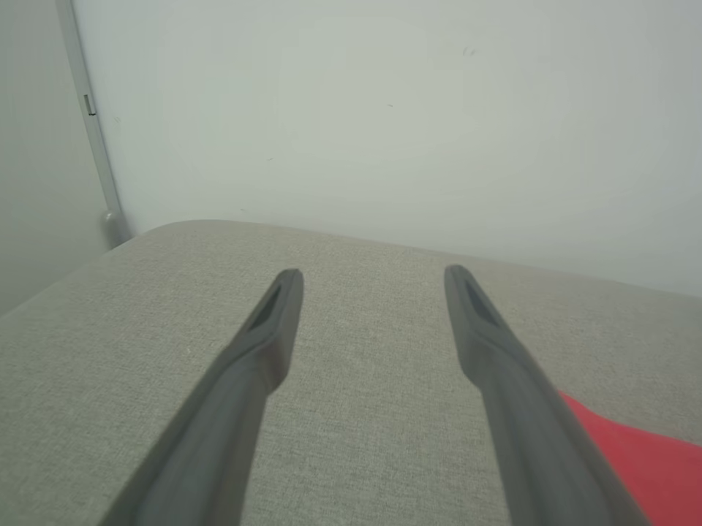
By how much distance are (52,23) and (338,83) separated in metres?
0.482

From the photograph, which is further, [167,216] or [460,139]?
[167,216]

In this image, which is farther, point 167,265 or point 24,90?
point 24,90

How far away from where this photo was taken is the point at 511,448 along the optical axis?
6.1 centimetres

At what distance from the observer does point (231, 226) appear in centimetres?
52.6

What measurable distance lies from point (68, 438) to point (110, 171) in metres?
0.701

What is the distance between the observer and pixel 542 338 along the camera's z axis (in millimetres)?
324

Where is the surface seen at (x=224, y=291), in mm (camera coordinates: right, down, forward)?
(-124, 28, 374)

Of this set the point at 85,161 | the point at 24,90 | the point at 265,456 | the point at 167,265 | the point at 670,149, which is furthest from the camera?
the point at 85,161

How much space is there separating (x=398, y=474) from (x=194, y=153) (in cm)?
68.5

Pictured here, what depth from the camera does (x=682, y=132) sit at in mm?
484

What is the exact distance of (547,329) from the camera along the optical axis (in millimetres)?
336

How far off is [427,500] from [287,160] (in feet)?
1.943

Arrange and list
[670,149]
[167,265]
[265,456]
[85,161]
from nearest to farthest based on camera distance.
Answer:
[265,456] → [167,265] → [670,149] → [85,161]

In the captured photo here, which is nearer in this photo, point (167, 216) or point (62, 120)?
point (62, 120)

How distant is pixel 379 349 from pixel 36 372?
256 mm

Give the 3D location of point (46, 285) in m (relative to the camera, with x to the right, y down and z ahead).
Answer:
(-0.551, 0.040, 0.696)

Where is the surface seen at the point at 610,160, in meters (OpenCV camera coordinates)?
(0.419, -0.167, 0.530)

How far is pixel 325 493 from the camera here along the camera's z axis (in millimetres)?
210

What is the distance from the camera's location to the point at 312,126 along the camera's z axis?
62.7cm

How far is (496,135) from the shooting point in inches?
21.94

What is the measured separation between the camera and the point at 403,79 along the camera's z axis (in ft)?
1.817

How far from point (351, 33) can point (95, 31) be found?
1.508ft
